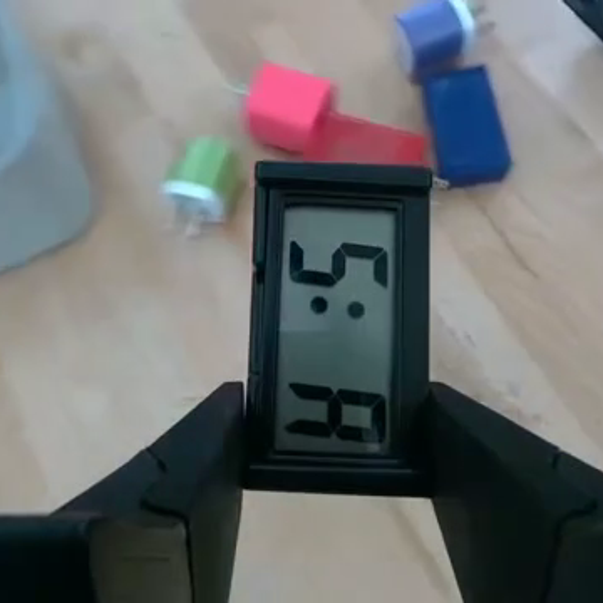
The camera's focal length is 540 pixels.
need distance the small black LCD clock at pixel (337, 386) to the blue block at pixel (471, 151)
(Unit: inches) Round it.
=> 8in
